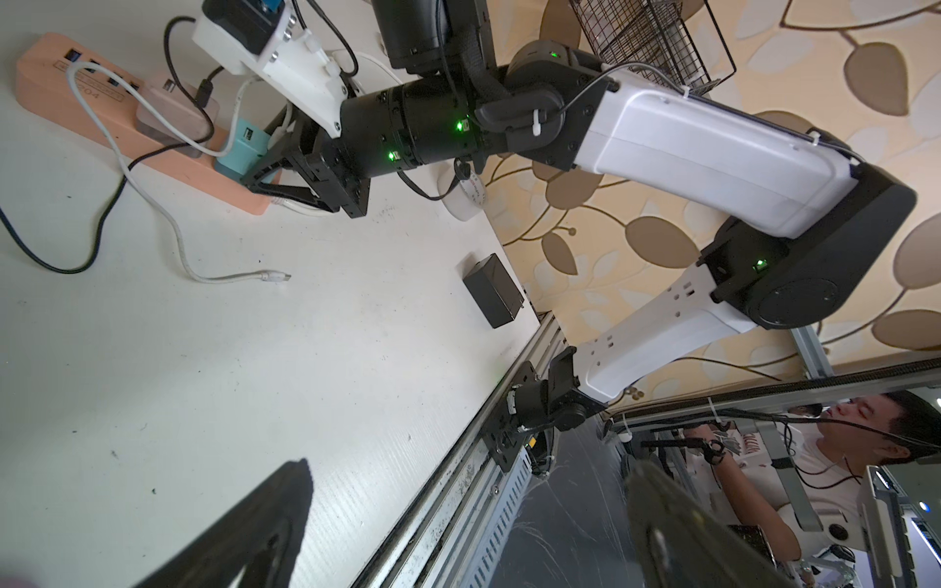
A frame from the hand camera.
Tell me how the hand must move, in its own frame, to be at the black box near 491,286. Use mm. Right 38 mm, down 148 mm and forward 423 mm
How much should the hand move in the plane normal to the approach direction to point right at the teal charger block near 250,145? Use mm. Left 187 mm and up 66 mm
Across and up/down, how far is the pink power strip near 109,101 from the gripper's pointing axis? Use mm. Left 269 mm and up 97 mm
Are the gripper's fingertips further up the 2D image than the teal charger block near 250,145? No
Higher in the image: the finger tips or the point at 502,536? The finger tips
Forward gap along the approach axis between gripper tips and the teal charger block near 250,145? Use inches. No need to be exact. Around 10 in
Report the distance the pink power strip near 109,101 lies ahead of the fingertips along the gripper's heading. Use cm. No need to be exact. Around 22 cm
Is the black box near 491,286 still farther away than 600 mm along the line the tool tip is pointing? No
